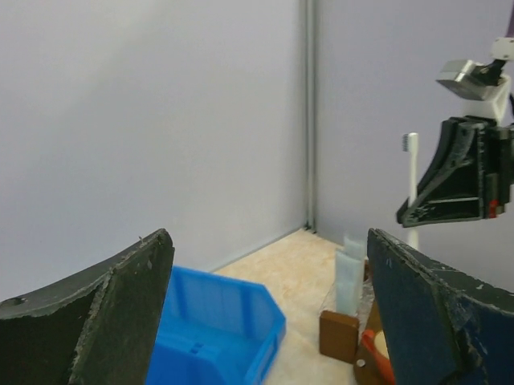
Need the left-right offset of the white toothbrush wrt the fingertips.
(A) 13.9 cm right
(B) 13.9 cm left
A
